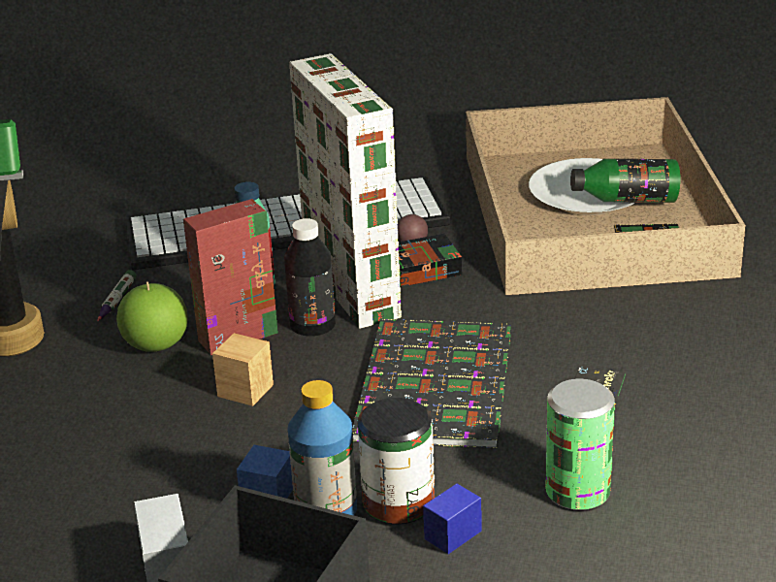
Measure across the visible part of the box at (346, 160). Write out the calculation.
Real span ≈ 32.4 cm
Opposite edges: (338, 61), (360, 327)
Span in pixels = √((360 - 338)² + (327 - 61)²) = 267 px
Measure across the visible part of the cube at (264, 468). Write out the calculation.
Real span ≈ 5.4 cm
Opposite edges: (240, 463), (291, 475)
Span in pixels = √((291 - 240)² + (475 - 463)²) = 52 px
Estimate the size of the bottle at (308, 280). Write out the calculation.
Real span ≈ 14.5 cm
Opposite edges: (304, 219), (313, 334)
Span in pixels = √((313 - 304)² + (334 - 219)²) = 115 px
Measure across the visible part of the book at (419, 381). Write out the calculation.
Real span ≈ 15.9 cm
Opposite edges: (365, 379), (504, 386)
Span in pixels = √((504 - 365)² + (386 - 379)²) = 139 px
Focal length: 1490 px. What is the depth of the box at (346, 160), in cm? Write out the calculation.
Depth = focal length · real span / span in pixels = 1490 · 32.4 / 267 = 180.8 cm
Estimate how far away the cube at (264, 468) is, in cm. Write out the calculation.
Depth = focal length · real span / span in pixels = 1490 · 5.4 / 52 = 154.7 cm
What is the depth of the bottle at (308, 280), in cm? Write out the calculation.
Depth = focal length · real span / span in pixels = 1490 · 14.5 / 115 = 187.9 cm
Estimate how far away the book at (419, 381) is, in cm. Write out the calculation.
Depth = focal length · real span / span in pixels = 1490 · 15.9 / 139 = 170.4 cm
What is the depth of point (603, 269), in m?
1.87
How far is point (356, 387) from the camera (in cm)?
171.4
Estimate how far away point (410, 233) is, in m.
1.97
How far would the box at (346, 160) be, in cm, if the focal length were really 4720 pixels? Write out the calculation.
Depth = focal length · real span / span in pixels = 4720 · 32.4 / 267 = 572.8 cm
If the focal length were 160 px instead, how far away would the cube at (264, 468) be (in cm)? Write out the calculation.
Depth = focal length · real span / span in pixels = 160 · 5.4 / 52 = 16.6 cm
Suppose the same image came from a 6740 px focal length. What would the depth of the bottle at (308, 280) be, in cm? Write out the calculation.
Depth = focal length · real span / span in pixels = 6740 · 14.5 / 115 = 849.8 cm
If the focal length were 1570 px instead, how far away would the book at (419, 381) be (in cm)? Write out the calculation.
Depth = focal length · real span / span in pixels = 1570 · 15.9 / 139 = 179.6 cm
